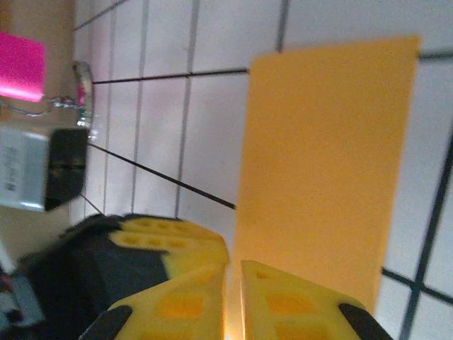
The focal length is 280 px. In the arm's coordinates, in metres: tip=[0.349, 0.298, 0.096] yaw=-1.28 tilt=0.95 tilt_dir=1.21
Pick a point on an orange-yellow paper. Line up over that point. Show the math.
Orange-yellow paper: at (328, 108)
Spot straight below the gripper: (347, 240)
Gap right in the picture ≈ -0.006 m
Gap up in the picture ≈ 0.072 m
Picture right, in the arm's axes = (cos(yaw), sin(yaw)) = (cos(-1.28), sin(-1.28)) = (0.287, -0.958)
Picture up, in the arm's axes = (-sin(yaw), cos(yaw)) = (0.958, 0.287)
Move = gap right × picture right + gap up × picture up = -0.006 × (0.287, -0.958) + 0.072 × (0.958, 0.287) = (0.067, 0.026) m
Target = tip + move = (0.349, 0.298) + (0.067, 0.026) = (0.416, 0.324) m
Distance to move = √(0.067² + 0.026²) = 0.072 m
Already lined up (within 0.02 m)? 0.072 ≥ 0.02, so no
